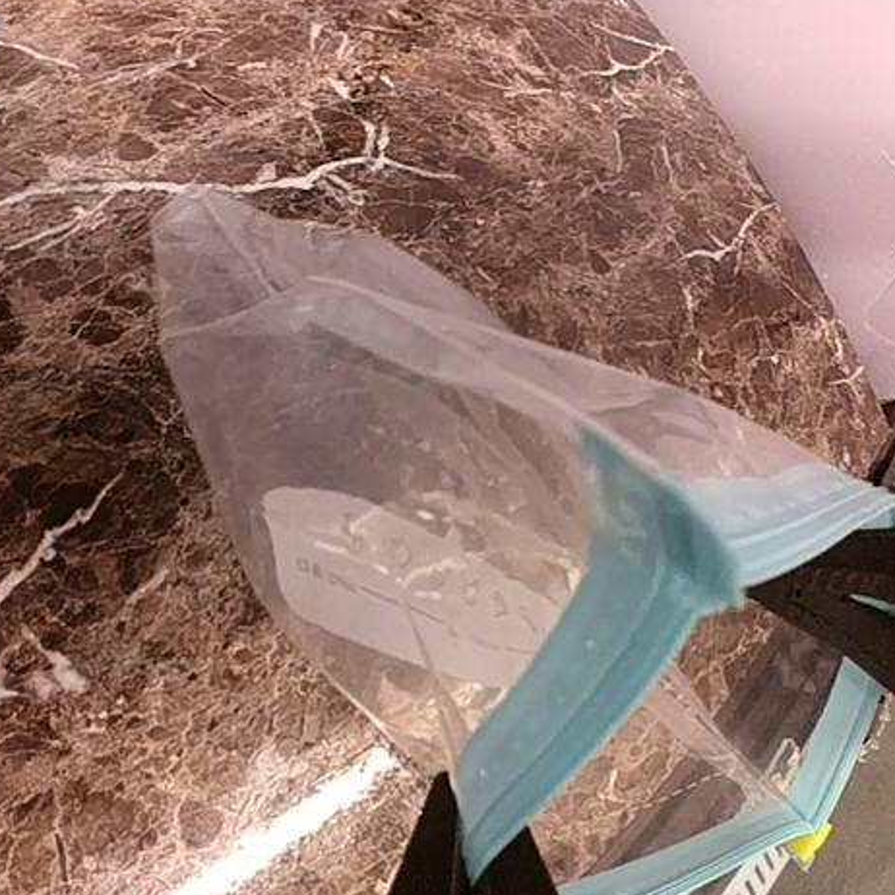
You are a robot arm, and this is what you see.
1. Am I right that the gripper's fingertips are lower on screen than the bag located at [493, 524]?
Yes
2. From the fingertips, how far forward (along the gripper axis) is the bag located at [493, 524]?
0.159 m
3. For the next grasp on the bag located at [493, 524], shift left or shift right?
Right
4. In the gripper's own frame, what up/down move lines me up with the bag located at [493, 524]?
Down 0.045 m
